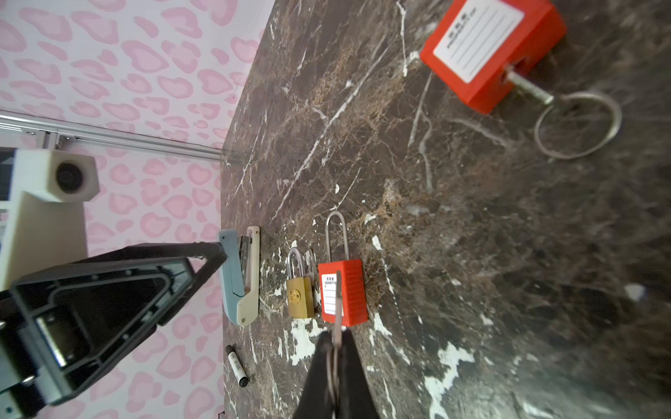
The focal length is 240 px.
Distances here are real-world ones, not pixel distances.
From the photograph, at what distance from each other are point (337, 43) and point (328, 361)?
0.839 ft

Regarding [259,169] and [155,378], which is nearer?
[259,169]

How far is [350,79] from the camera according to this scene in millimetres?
214

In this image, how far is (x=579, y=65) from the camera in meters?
0.093

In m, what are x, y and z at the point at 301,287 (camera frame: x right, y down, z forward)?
(-0.034, 0.076, 0.248)

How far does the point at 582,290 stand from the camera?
90 mm

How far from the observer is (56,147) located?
59.3 centimetres

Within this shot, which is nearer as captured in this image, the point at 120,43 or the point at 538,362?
the point at 538,362

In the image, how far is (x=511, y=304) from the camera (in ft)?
0.357

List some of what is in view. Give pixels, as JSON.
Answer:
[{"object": "red short-shackle padlock", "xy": [346, 293]}]

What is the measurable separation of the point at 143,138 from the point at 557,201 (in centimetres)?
91.0

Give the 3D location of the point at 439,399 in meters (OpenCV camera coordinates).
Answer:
(0.061, 0.102, 0.135)

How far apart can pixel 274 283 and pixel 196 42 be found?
0.475 metres

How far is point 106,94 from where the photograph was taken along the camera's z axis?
21.82 inches

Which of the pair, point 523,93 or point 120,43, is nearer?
point 523,93

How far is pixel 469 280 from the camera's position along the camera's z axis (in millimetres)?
124

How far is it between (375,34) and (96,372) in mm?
276

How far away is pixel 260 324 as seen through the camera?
394 mm
